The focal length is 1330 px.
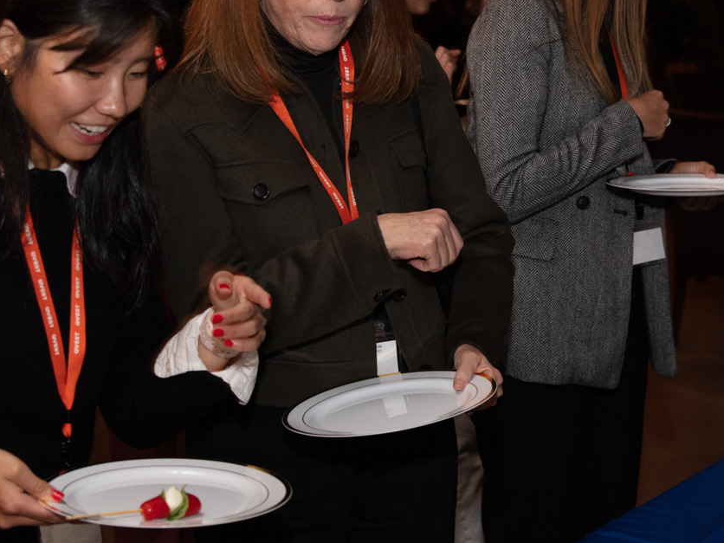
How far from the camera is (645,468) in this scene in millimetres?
4481

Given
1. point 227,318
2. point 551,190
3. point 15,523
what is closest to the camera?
point 15,523

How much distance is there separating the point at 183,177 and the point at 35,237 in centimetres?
35

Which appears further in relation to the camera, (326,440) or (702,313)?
(702,313)

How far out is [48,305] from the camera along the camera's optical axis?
1.56 metres

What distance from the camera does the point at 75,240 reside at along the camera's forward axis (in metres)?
1.61

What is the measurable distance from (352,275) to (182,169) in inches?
11.1

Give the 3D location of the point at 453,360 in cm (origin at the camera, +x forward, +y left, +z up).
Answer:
(204, -14, -14)

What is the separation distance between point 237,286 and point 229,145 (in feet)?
0.96

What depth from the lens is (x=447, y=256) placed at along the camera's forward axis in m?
1.86

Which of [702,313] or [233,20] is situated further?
[702,313]

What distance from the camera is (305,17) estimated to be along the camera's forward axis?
6.02 ft

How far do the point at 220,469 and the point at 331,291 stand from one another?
35 centimetres

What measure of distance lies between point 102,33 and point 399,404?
0.62 metres

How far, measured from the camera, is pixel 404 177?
2011mm

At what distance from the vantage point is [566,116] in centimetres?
243

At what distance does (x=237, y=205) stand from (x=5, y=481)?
64 centimetres

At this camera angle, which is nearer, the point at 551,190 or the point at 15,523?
the point at 15,523

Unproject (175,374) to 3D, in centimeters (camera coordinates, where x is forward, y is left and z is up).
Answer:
(172, 23, -13)

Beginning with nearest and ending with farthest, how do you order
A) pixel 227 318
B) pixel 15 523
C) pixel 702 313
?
pixel 15 523, pixel 227 318, pixel 702 313

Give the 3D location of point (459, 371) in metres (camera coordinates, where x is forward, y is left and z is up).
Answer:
(1.85, -0.14, -0.14)

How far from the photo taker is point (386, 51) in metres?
1.98

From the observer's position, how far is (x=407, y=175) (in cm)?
202
